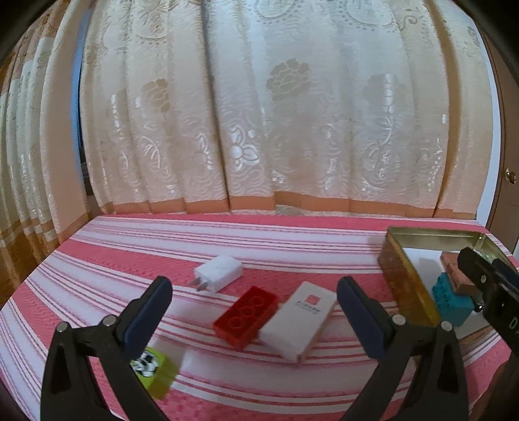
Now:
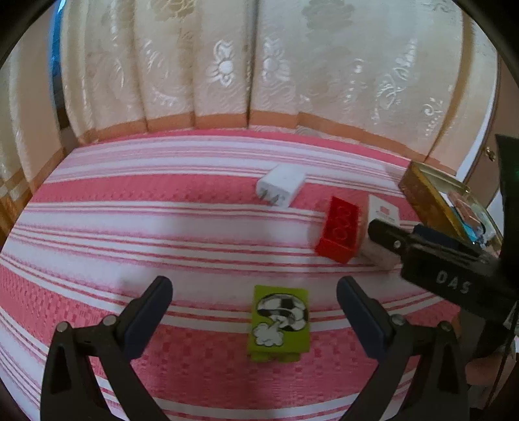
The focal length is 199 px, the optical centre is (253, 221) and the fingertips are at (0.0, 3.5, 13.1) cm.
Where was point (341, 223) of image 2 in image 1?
[244, 313]
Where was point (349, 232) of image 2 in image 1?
[249, 321]
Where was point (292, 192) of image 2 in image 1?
[216, 281]
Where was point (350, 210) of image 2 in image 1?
[264, 300]
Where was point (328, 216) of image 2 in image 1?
[234, 306]
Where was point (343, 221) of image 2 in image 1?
[248, 310]
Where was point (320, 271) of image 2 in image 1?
[216, 350]
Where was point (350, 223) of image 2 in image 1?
[255, 313]
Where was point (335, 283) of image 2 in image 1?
[223, 363]
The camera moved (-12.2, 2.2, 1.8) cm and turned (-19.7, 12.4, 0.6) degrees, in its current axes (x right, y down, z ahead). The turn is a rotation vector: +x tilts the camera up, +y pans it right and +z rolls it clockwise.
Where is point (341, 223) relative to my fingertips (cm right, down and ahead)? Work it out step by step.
Same point in image 1: (244, 313)
Lens distortion: small
Without the rotation = (244, 313) rotated by (19.7, -12.4, -0.6) degrees = (203, 240)
Parallax in x = 203 - 341 = -138 px
Pixels from centre = 203 - 253 = -50 px
Depth = (focal length * move right - pixels from centre * move ahead) / parallax = (199 * (-12.2) - (-50) * 1.8) / (-138) = (-2427.8 - (-90)) / (-138) = -2337.8 / (-138) = 16.9 cm
Right of the camera ~ 8.0 cm
Down from the camera ~ 0.2 cm
Offset = (right, down, depth) - fingertips = (8.0, 0.2, 16.9) - (0.0, 3.5, 13.1) = (8.0, -3.3, 3.8) cm
If I closed now, would that point be between the fingertips? no
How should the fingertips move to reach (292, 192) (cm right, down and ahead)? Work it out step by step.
Same point in image 1: (216, 281)
Lens distortion: small
Without the rotation = (216, 281) rotated by (19.7, -12.4, -0.6) degrees = (171, 213)
Parallax in x = 171 - 292 = -121 px
Pixels from centre = 171 - 253 = -82 px
Depth = (focal length * move right - pixels from centre * move ahead) / parallax = (199 * (-12.2) - (-82) * 1.8) / (-121) = (-2427.8 - (-147.6)) / (-121) = -2280.2 / (-121) = 18.8 cm
Right of the camera = (x - centre x) * depth / focal length = (292 - 253) * 18.8 / 199 = 3.7 cm
Down from the camera = (y - centre y) * depth / focal length = (192 - 221) * 18.8 / 199 = -2.7 cm
Offset = (right, down, depth) - fingertips = (3.7, -2.7, 18.8) - (0.0, 3.5, 13.1) = (3.7, -6.2, 5.7) cm
If I closed now, would that point be between the fingertips? no
